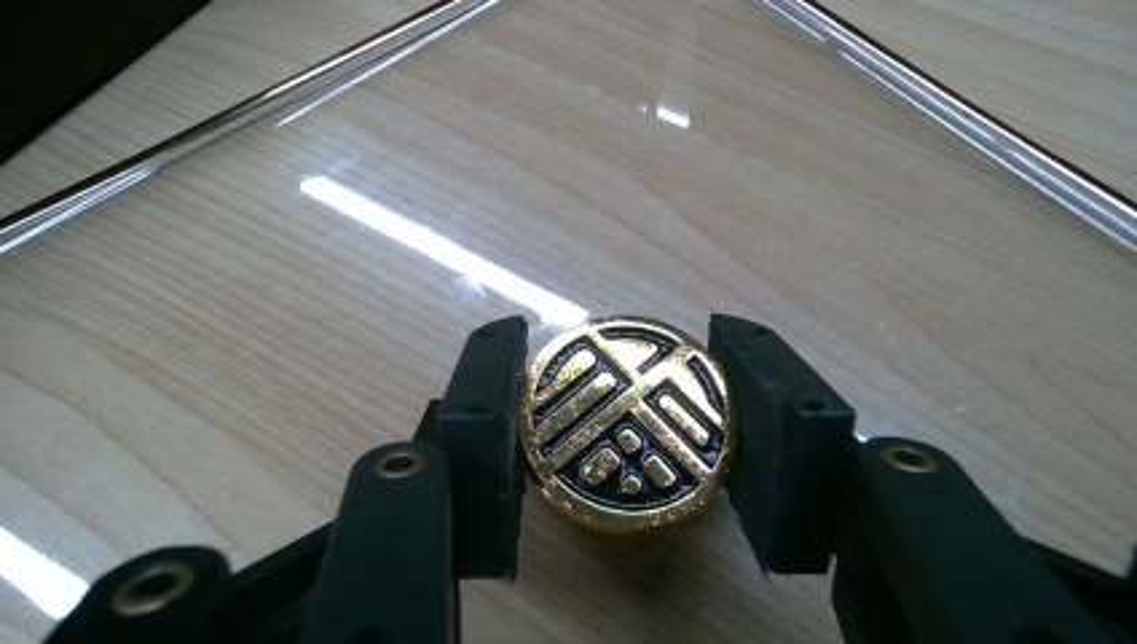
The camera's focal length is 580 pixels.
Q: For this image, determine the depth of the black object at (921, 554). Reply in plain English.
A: I'd say 0.064 m.
